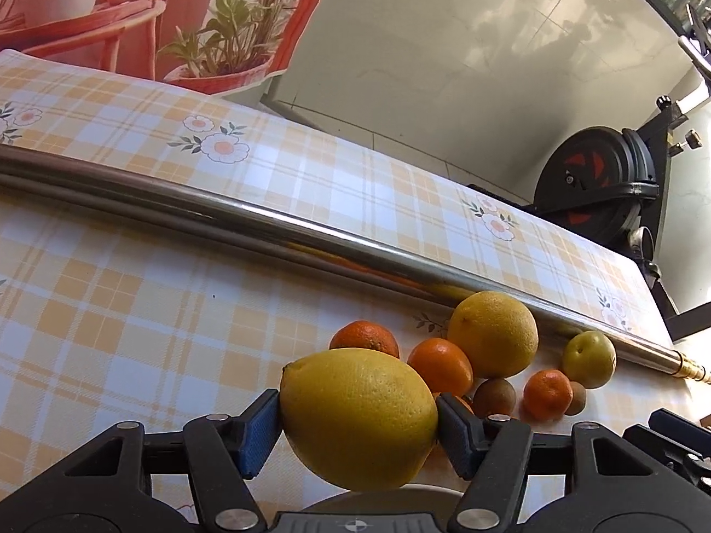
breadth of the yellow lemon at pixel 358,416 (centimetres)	5.0
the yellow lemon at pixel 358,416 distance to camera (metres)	0.119
